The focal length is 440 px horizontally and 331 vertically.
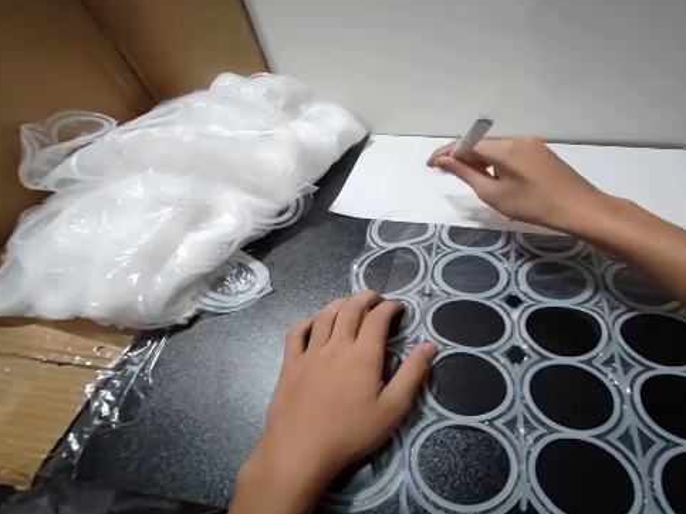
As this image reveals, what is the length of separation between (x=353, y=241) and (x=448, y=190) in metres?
0.13

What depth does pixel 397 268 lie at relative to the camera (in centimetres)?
40.6

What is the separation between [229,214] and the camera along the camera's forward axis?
0.42 m

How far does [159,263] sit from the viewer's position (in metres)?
0.39

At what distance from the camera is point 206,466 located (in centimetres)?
32.5

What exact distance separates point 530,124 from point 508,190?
10.62 inches

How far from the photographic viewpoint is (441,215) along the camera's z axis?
1.452 ft

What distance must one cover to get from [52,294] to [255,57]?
0.37 m

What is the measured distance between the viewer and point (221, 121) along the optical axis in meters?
0.46

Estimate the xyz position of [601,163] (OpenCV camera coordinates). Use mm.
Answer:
(323, -155, 502)

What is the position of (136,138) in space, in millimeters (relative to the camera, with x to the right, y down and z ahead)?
(-170, -134, 387)

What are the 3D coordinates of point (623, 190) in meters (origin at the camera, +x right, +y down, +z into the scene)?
(0.326, -0.101, 0.466)

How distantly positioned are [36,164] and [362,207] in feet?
1.03

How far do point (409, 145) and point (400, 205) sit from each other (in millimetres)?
146

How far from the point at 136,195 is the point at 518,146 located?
1.054 feet

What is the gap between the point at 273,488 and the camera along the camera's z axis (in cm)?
26.6

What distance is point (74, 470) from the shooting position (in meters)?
0.34

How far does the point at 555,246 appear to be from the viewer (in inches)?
15.34
